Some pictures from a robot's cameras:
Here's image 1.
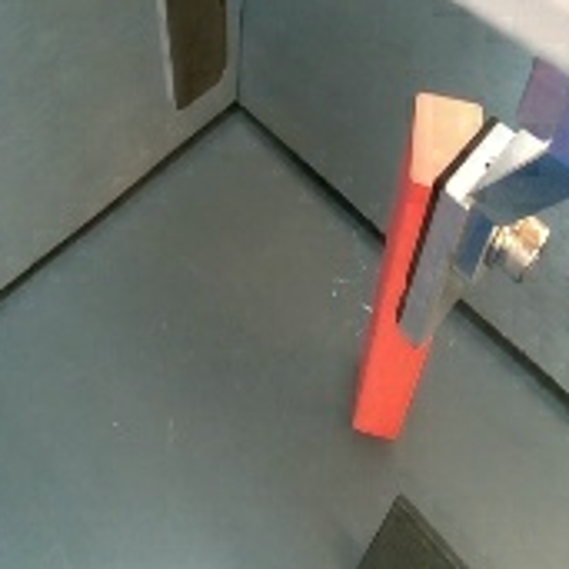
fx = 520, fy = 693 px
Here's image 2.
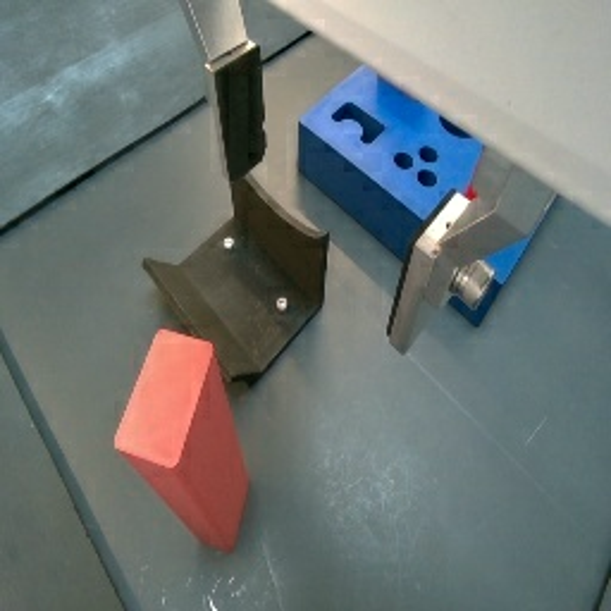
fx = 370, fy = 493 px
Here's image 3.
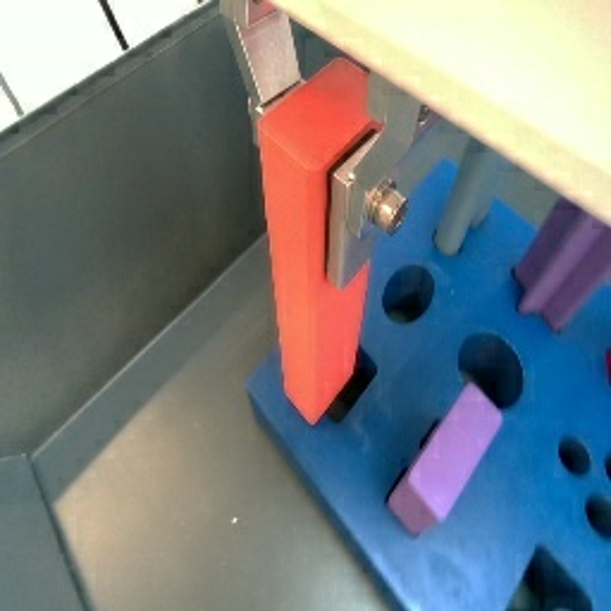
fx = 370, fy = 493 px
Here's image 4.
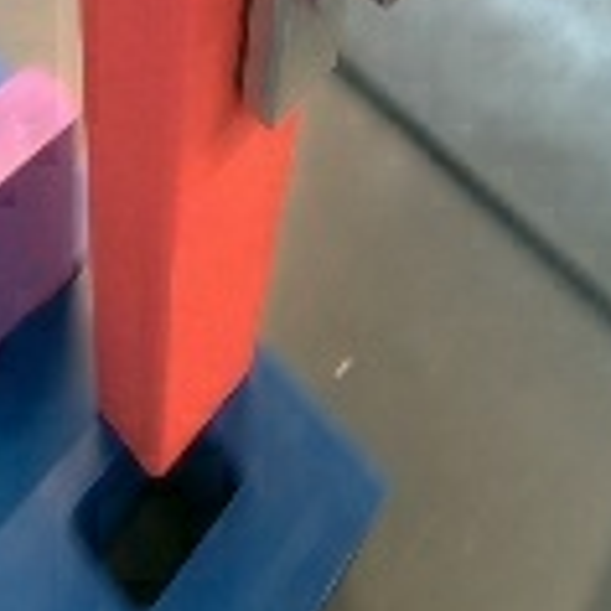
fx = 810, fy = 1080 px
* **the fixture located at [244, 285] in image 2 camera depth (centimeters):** 34.7
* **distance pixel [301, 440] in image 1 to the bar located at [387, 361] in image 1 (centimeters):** 7.3
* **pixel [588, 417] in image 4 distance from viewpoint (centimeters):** 32.6
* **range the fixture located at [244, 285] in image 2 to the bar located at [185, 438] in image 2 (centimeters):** 21.5
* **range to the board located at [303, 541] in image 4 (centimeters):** 22.7
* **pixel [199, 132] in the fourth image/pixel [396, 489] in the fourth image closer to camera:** pixel [199, 132] in the fourth image
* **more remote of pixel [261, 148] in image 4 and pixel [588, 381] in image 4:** pixel [588, 381] in image 4
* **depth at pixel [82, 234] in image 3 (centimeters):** 24.6
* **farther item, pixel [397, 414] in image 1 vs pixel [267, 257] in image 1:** pixel [267, 257] in image 1
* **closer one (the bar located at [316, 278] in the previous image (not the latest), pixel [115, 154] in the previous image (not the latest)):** bar located at [316, 278] in the previous image (not the latest)
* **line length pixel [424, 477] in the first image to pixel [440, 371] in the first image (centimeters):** 5.5
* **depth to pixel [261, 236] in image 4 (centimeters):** 18.7
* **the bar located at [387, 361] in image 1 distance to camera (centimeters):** 25.6
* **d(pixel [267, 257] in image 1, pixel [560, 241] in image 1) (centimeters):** 18.3
